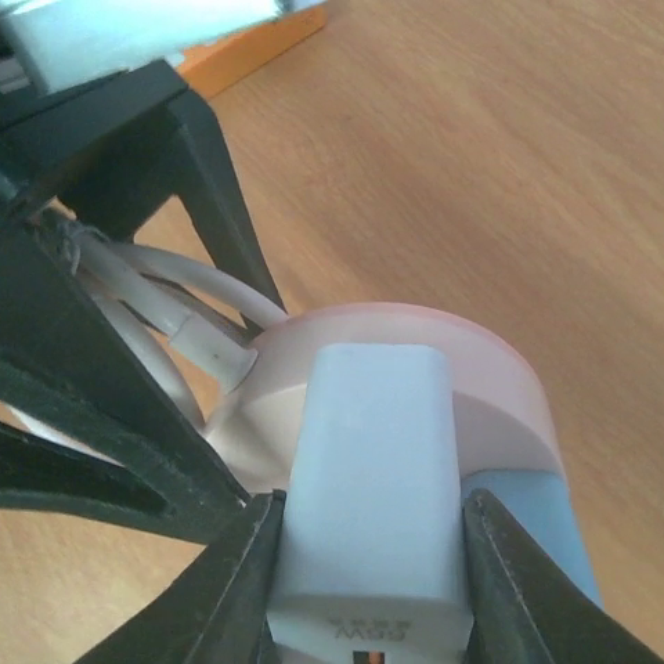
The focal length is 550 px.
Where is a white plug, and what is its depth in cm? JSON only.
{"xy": [370, 581], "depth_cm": 7.2}
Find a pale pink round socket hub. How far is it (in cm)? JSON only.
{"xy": [502, 415], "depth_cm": 12.0}
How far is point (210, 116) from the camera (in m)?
0.134
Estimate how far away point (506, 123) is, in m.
0.373
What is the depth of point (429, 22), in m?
0.407
